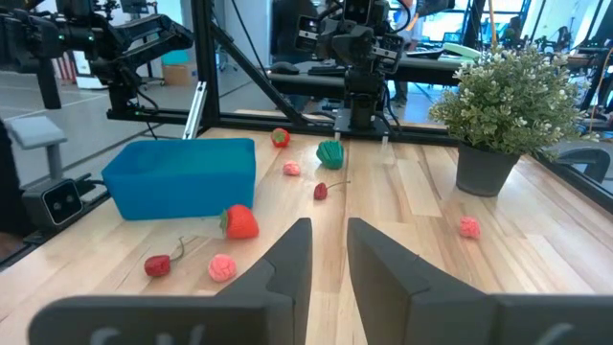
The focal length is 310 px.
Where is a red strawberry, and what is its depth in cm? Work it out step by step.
Pixel: (239, 224)
Edge pixels: (221, 221), (256, 221)
Span in pixels = 256 - 221 = 35 px
Physical span ≈ 4.0 cm
Distance = focal length * physical span / span in pixels = 310 * 4.0 / 35 = 35.4 cm
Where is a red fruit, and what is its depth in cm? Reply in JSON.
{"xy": [158, 263], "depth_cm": 30.7}
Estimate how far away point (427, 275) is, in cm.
6.5
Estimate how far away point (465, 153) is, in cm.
47.3
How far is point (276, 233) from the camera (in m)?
0.382
